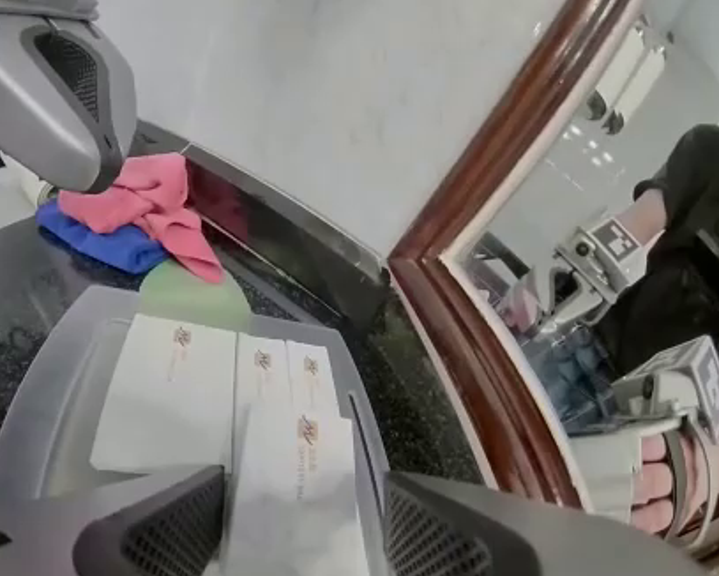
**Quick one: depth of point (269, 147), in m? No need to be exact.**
0.21

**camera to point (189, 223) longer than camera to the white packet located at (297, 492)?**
Yes

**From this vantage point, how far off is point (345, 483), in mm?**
94

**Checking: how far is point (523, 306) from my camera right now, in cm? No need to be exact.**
13

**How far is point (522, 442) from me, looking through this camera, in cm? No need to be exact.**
10

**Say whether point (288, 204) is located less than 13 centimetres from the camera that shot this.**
No

